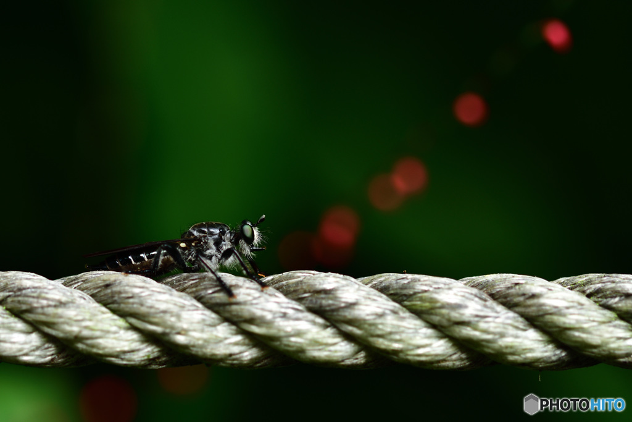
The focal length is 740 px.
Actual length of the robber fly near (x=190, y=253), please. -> around 2.0 centimetres
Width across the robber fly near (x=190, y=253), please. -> around 0.5 centimetres
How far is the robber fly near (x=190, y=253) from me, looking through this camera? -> around 8.4 centimetres
